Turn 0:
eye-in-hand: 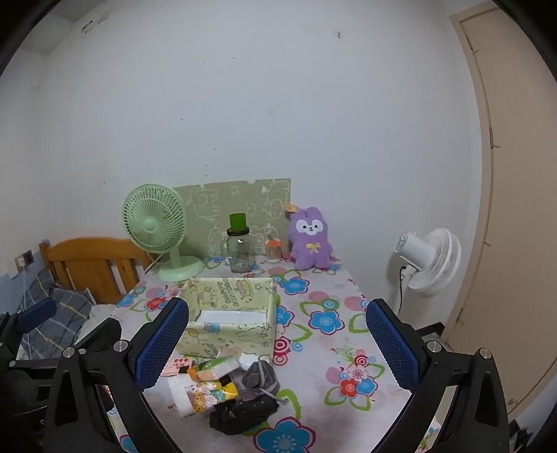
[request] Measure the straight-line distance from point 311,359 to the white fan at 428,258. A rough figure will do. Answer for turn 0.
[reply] 607 millimeters
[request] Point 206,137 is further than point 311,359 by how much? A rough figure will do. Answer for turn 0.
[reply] 325 millimeters
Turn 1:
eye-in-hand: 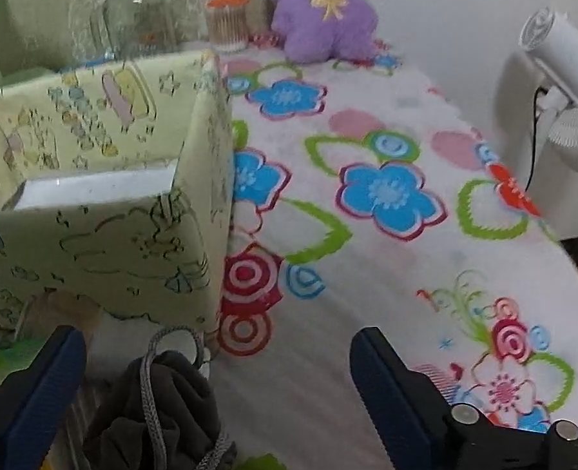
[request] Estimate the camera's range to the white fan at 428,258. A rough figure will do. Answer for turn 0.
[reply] 656 millimeters
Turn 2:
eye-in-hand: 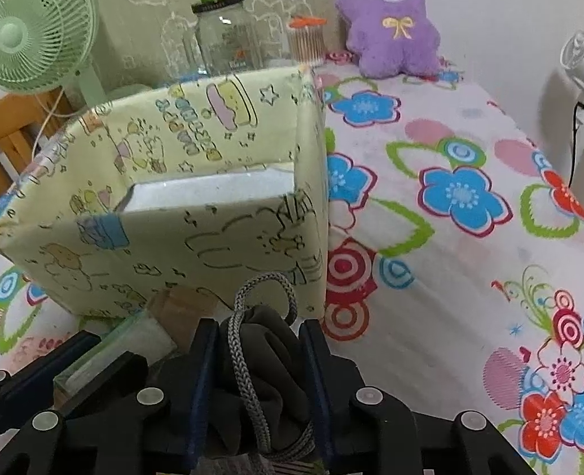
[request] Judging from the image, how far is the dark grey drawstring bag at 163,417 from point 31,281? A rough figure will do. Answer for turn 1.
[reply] 95 millimeters
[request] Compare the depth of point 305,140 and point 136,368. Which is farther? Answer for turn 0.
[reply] Point 305,140
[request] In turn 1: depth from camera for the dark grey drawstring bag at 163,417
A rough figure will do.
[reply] 125 millimeters
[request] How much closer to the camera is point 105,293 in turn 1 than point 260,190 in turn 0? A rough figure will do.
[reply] 588 millimeters
